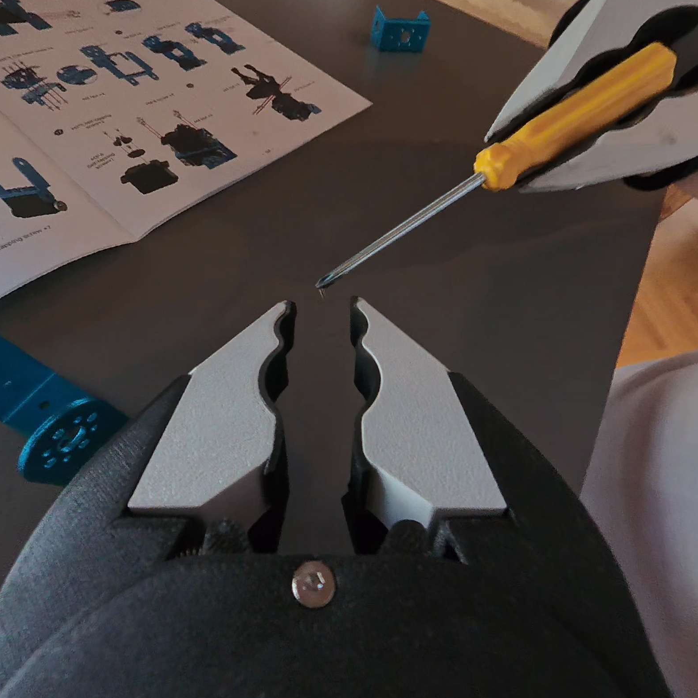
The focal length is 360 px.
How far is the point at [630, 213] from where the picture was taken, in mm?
The point at [630, 213] has a depth from the camera of 272 mm.
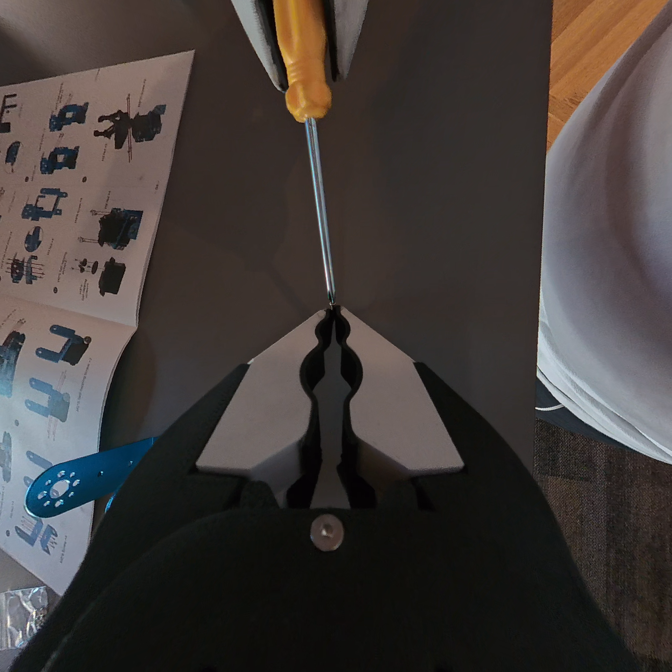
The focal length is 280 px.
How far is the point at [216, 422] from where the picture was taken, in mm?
The point at [216, 422] has a depth from the camera of 76 mm.
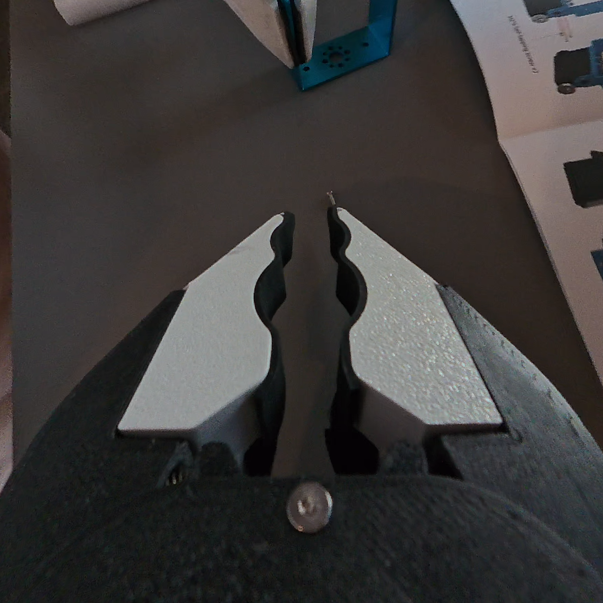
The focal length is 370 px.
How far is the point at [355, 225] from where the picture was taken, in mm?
The point at [355, 225] has a depth from the camera of 118 mm.
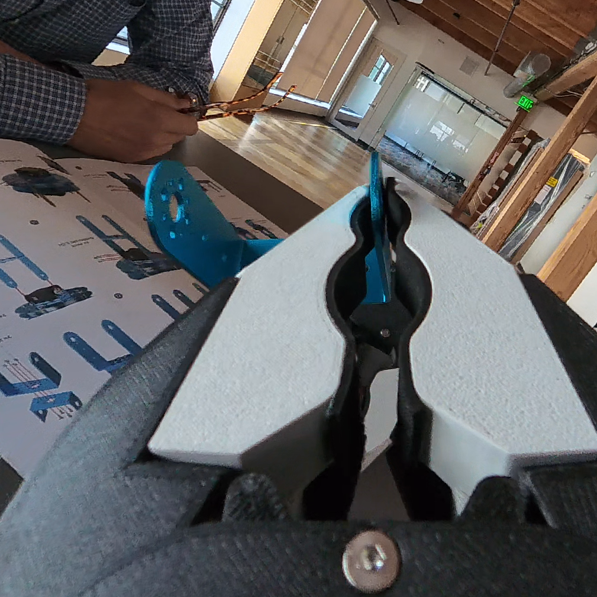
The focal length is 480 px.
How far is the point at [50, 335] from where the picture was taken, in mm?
The point at [50, 335] has a depth from the camera of 307 mm.
